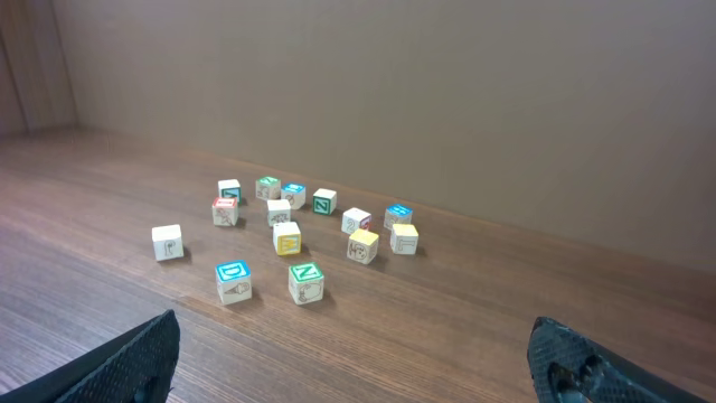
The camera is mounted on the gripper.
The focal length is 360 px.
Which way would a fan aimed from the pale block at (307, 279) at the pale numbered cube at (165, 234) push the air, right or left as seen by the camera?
left
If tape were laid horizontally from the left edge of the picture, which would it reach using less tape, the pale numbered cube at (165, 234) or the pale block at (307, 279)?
the pale numbered cube
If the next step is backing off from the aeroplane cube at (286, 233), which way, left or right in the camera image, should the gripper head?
right
